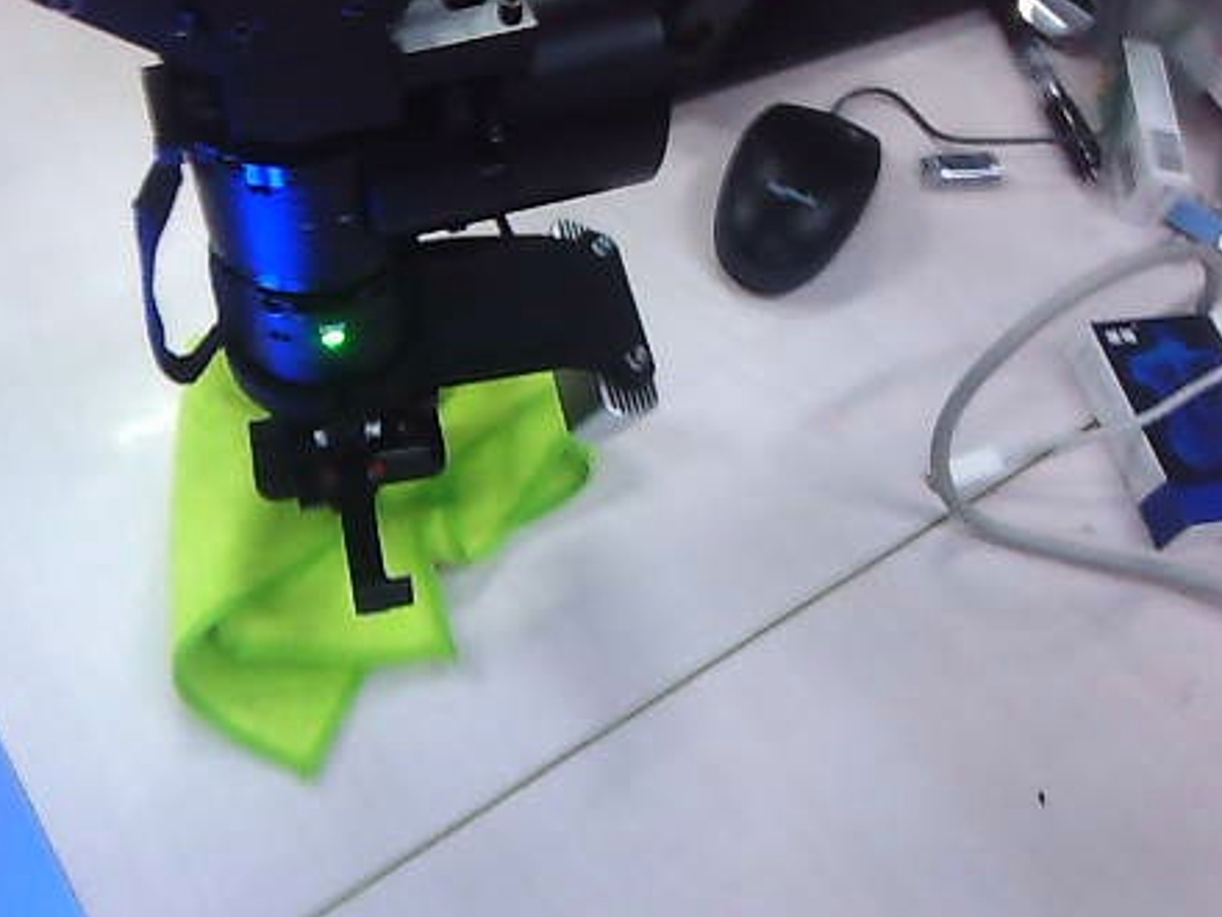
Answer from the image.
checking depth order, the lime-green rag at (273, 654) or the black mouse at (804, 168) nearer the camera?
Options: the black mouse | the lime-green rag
the lime-green rag
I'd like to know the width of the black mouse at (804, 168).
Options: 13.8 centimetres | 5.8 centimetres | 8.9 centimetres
5.8 centimetres
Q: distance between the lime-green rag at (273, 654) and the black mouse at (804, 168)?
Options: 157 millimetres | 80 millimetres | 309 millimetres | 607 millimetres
309 millimetres
